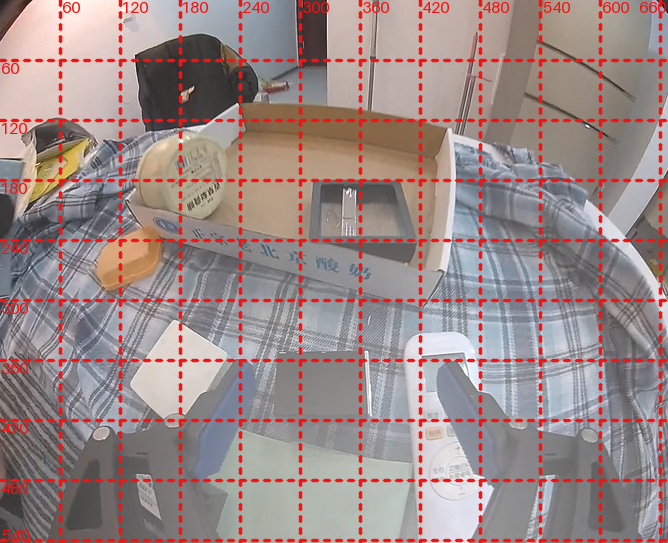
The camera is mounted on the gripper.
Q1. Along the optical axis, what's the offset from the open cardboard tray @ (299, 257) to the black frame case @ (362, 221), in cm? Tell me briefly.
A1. Roughly 3.0cm.

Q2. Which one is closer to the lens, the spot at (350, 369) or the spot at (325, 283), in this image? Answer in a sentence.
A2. The closer one is the spot at (350, 369).

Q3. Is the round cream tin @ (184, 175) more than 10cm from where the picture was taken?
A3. yes

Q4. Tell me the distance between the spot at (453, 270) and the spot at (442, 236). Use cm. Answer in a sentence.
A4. They're about 4.3cm apart.

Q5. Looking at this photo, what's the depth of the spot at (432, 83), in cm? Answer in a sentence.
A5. I'd estimate 119.7cm.

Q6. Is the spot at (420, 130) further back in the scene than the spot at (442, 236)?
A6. yes

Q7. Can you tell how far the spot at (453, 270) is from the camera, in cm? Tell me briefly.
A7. About 18.5cm from the camera.

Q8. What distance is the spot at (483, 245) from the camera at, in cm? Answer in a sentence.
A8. The spot at (483, 245) sits about 20.1cm away.

